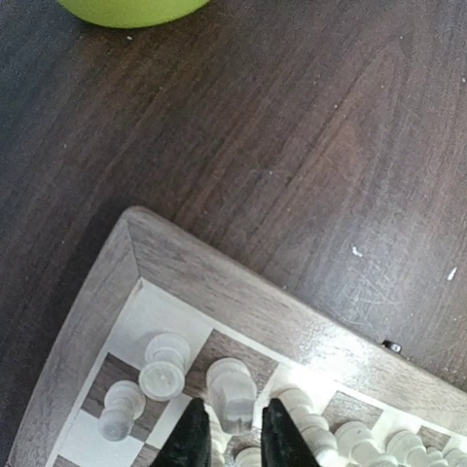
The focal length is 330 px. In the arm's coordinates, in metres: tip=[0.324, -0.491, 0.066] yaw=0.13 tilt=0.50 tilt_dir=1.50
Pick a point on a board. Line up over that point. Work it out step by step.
Board: at (156, 281)
Where the gripper would land: (236, 413)
Offset right in the picture ~ -0.028 m
Offset up in the picture ~ 0.040 m
Picture right, in the arm's axes = (cos(yaw), sin(yaw)) = (cos(0.13), sin(0.13)) = (0.992, 0.130)
Picture up, in the arm's axes = (-sin(yaw), cos(yaw)) = (-0.130, 0.992)
Move = offset right * picture right + offset up * picture up = -0.028 * (0.992, 0.130) + 0.040 * (-0.130, 0.992) = (-0.033, 0.036) m
Target = tip + move = (0.324, -0.491) + (-0.033, 0.036) = (0.291, -0.455) m
Length of the move = sqrt((-0.033)**2 + 0.036**2) = 0.049 m
Lined up before the move (within 0.02 m)? 0.049 >= 0.02, so no
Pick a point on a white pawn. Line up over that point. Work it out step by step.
White pawn: at (125, 401)
Where the gripper would land: (236, 413)
Offset right in the picture ~ -0.040 m
Offset up in the picture ~ -0.005 m, ignoring height (the point only appears above the landing spot because of the viewpoint)
Picture right, in the arm's axes = (cos(yaw), sin(yaw)) = (cos(0.13), sin(0.13)) = (0.992, 0.130)
Picture up, in the arm's axes = (-sin(yaw), cos(yaw)) = (-0.130, 0.992)
Move = offset right * picture right + offset up * picture up = -0.040 * (0.992, 0.130) + (-0.005) * (-0.130, 0.992) = (-0.039, -0.010) m
Target = tip + move = (0.324, -0.491) + (-0.039, -0.010) = (0.285, -0.501) m
Length of the move = sqrt((-0.039)**2 + (-0.010)**2) = 0.040 m
Lined up before the move (within 0.02 m)? 0.040 >= 0.02, so no
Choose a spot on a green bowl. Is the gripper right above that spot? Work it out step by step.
Green bowl: at (112, 14)
Where the gripper would land: (236, 413)
Offset right in the picture ~ -0.053 m
Offset up in the picture ~ 0.153 m
Picture right, in the arm's axes = (cos(yaw), sin(yaw)) = (cos(0.13), sin(0.13)) = (0.992, 0.130)
Picture up, in the arm's axes = (-sin(yaw), cos(yaw)) = (-0.130, 0.992)
Move = offset right * picture right + offset up * picture up = -0.053 * (0.992, 0.130) + 0.153 * (-0.130, 0.992) = (-0.072, 0.145) m
Target = tip + move = (0.324, -0.491) + (-0.072, 0.145) = (0.252, -0.346) m
Length of the move = sqrt((-0.072)**2 + 0.145**2) = 0.162 m
Lined up (within 0.02 m)? 0.162 >= 0.02, so no
